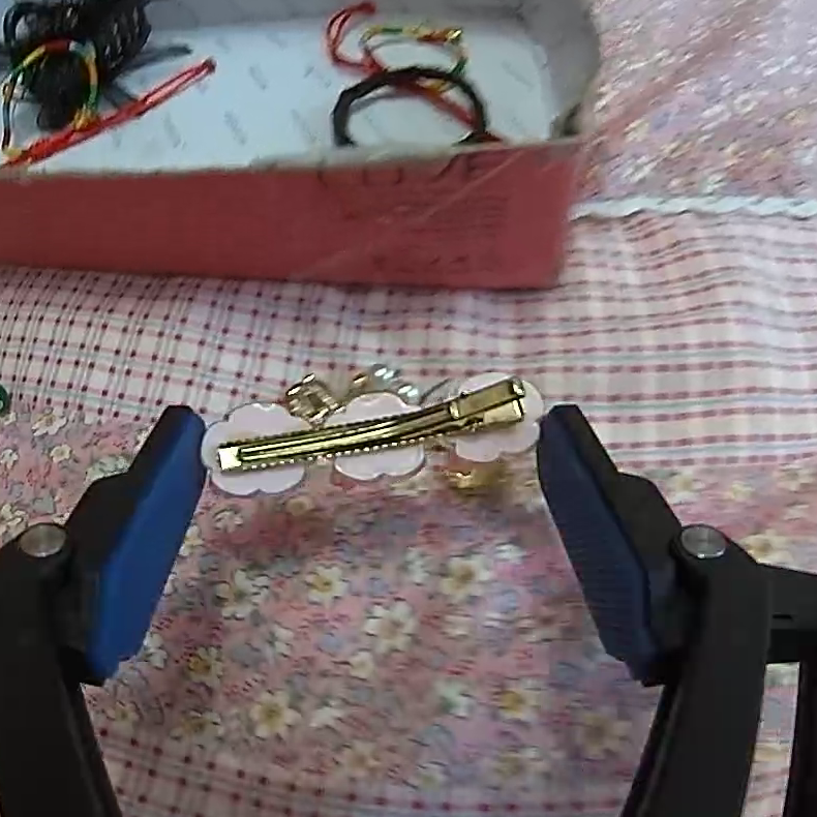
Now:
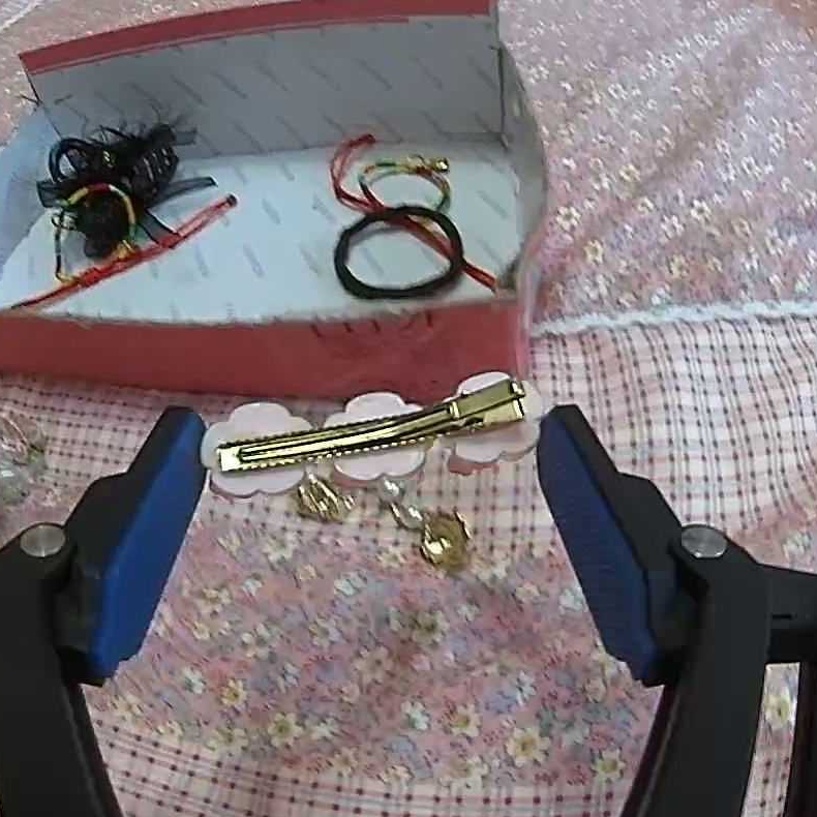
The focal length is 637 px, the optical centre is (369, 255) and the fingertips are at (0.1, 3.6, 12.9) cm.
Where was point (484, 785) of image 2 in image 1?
[546, 786]
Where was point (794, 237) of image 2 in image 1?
out of view
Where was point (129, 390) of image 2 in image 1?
[80, 273]
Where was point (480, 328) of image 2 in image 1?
[531, 182]
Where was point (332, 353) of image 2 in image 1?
[340, 213]
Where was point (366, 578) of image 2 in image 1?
[379, 512]
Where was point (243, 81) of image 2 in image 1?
out of view
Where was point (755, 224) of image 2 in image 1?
[811, 117]
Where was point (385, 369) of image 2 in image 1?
[406, 237]
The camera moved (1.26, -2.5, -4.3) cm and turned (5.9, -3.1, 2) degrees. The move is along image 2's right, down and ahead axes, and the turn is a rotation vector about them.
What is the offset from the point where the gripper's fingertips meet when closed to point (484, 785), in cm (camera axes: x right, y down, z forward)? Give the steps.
In image 1: (546, 786)
Lens distortion: too large to triangulate
Estimated depth ~ 11.6 cm
Right of the camera ~ 2.9 cm
Down from the camera ~ 13.3 cm
From the fingertips = (right, down, depth) - fingertips = (2.9, 13.3, 11.6) - (0.1, 3.6, 12.9) = (2.8, 9.7, -1.3) cm
Would the fingertips close on that exact spot? no
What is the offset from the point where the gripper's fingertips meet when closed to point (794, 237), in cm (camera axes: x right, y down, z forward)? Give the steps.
In image 1: out of view, so can't triangulate
Estimated depth ~ 23.3 cm
Right of the camera ~ 18.6 cm
Down from the camera ~ -0.8 cm
From the fingertips = (right, down, depth) - fingertips = (18.6, -0.8, 23.3) - (0.1, 3.6, 12.9) = (18.5, -4.4, 10.4) cm
Would the fingertips close on that exact spot? no
